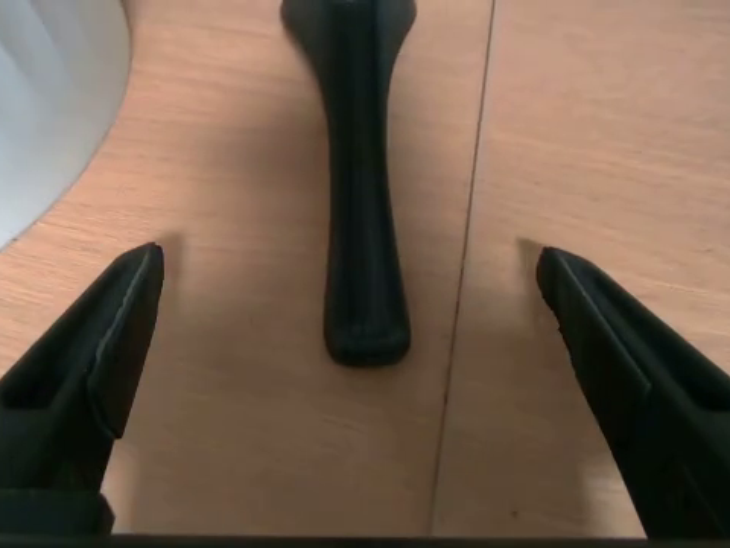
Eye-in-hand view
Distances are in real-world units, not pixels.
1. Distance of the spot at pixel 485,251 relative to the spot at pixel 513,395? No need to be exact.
~4 centimeters
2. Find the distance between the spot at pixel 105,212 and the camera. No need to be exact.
~14 centimeters
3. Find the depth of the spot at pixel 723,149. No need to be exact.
~16 centimeters
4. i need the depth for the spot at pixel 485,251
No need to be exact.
~15 centimeters
